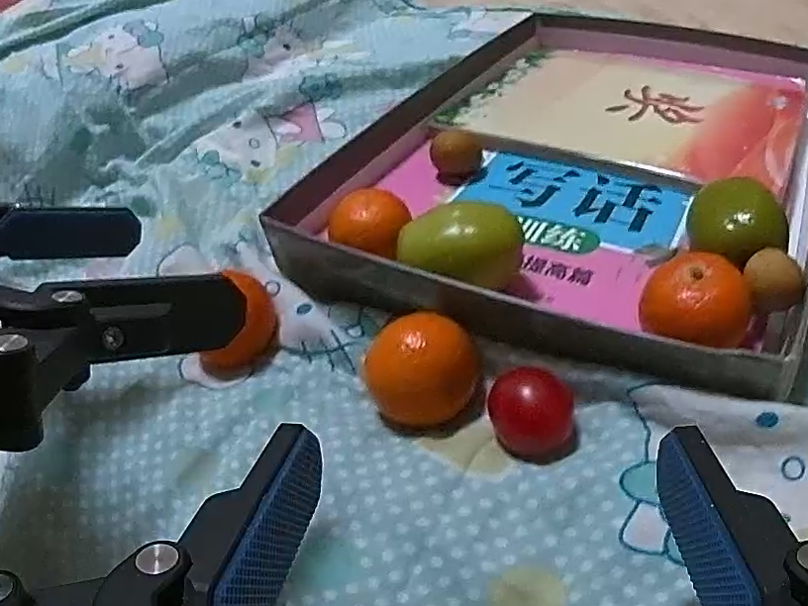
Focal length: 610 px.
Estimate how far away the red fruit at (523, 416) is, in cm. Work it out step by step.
True size ≈ 2.7 cm
Endpoints: (489, 419), (575, 412)
Size in pixels = √((575 − 489)² + (419 − 412)²) = 86 px
Depth = focal length × true size / size in pixels = 610 × 2.7 / 86 = 19.2 cm
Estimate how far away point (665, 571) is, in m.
0.150
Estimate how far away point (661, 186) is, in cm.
29.8
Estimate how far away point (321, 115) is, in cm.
39.2
